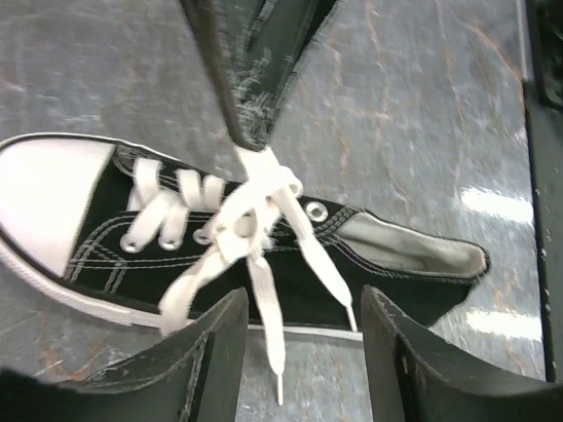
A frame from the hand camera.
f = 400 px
Which way should the camera pan to push the toe cap at (39,184) further from the centre of the view, right or left? Answer in JSON.
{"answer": "right"}
Would a person facing the camera need to reach to their left to get the shoe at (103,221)? Answer in JSON.
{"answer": "no"}
Turn this photo upside down. Is the gripper then to the right or left of the shoe? Answer in JSON.
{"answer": "left"}
